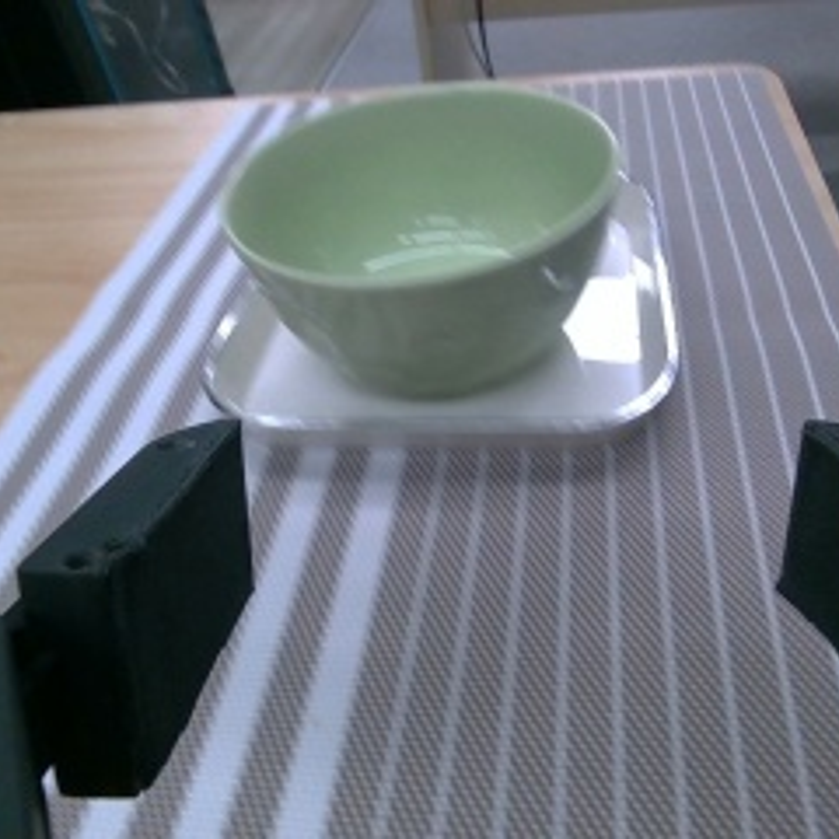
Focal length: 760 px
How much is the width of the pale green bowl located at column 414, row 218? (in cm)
10.9 centimeters
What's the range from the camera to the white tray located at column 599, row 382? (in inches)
10.0 inches
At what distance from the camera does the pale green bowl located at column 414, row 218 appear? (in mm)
288 millimeters
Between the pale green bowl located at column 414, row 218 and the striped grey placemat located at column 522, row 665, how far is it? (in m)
0.173 meters
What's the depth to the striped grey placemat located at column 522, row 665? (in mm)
186 millimeters
